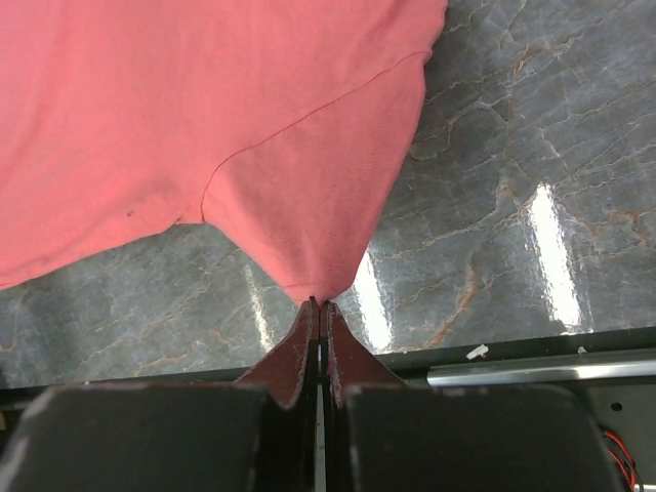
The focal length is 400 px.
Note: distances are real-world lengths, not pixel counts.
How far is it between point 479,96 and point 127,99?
298mm

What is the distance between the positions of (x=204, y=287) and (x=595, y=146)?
0.349m

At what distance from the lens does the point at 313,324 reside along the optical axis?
0.112 meters

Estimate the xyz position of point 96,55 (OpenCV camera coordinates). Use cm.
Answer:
(-20.9, -17.5, 36.2)

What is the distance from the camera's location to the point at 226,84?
1.063 feet

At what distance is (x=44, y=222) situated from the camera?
41.1 cm

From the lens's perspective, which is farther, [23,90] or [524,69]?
[23,90]

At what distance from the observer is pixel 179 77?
33.9 centimetres

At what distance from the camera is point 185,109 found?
34.1 centimetres

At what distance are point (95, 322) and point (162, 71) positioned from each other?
1.037 feet

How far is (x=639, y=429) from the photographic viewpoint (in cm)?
26.6

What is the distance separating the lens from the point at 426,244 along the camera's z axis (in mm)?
309

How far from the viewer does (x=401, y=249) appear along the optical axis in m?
0.317

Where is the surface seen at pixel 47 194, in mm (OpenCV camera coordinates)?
(-284, -54, 403)

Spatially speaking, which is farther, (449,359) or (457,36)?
(449,359)

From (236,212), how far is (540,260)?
22.8 centimetres

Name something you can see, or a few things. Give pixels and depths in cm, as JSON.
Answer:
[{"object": "cloth", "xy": [206, 103], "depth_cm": 33.2}]
